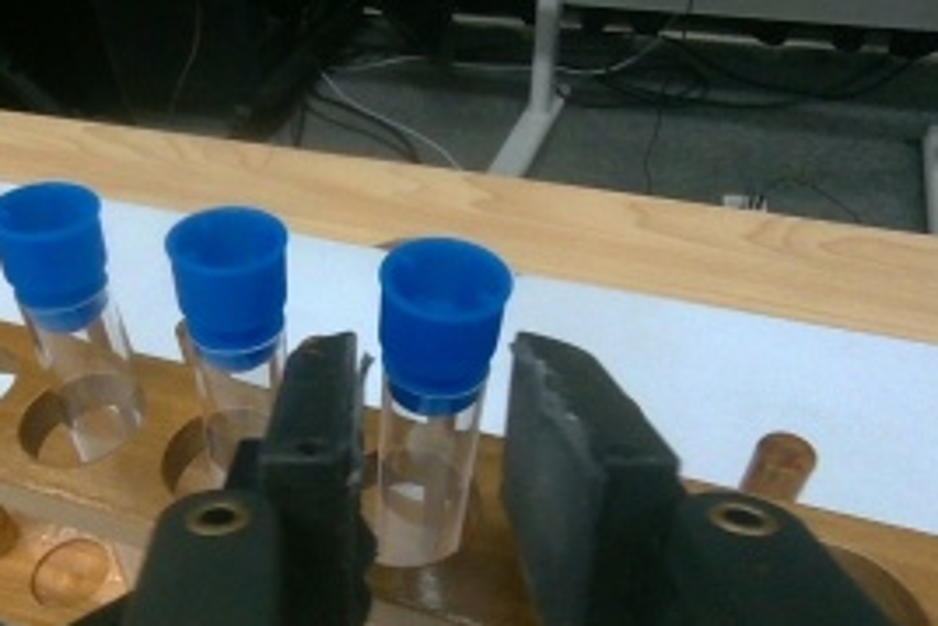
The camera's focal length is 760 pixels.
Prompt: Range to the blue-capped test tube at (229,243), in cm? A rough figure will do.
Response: 10

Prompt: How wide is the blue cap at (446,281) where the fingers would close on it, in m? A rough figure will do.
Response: 0.01

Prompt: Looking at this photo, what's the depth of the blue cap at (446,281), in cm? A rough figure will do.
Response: 8

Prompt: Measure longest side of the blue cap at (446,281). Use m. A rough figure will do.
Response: 0.02

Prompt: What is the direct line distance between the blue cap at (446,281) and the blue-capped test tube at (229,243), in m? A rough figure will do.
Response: 0.04

